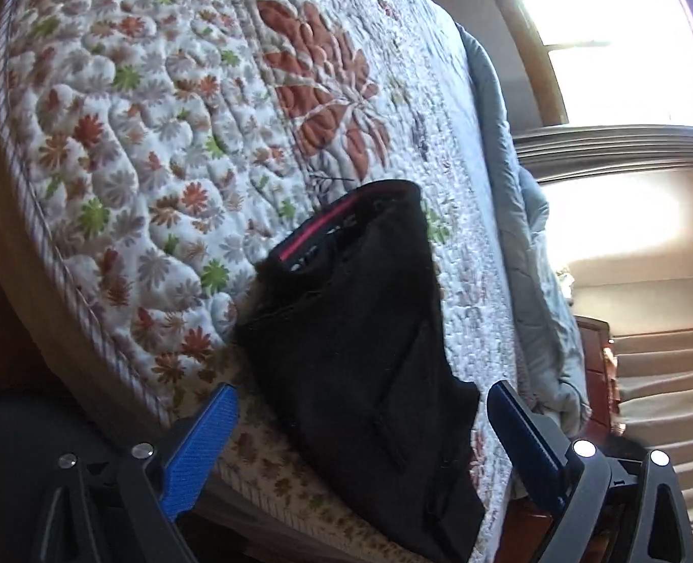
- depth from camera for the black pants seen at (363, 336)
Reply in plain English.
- Depth: 0.180 m.
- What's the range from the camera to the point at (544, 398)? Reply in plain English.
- Somewhere near 0.965 m.
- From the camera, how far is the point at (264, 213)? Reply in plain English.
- Maybe 0.164 m.
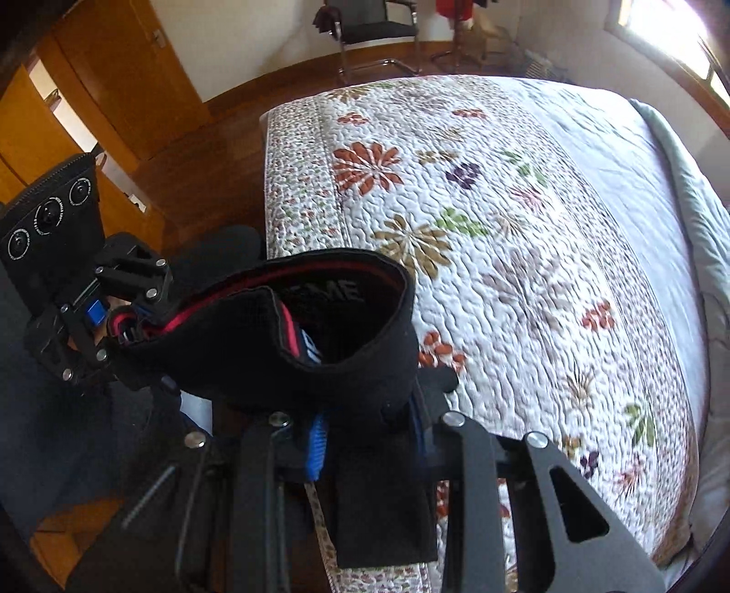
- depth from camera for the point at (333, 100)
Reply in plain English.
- Depth: 0.686 m.
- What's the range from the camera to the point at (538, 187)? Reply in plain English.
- Somewhere near 0.508 m.
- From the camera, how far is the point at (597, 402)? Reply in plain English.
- Maybe 0.324 m.
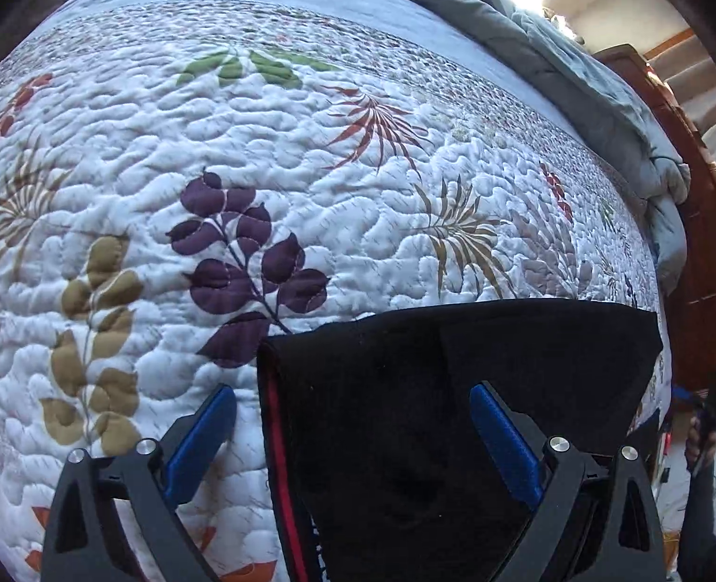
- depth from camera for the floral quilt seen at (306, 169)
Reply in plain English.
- Depth: 0.146 m.
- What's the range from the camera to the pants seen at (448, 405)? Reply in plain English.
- Somewhere near 0.134 m.
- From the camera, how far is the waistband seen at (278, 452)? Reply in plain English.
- Maybe 0.096 m.
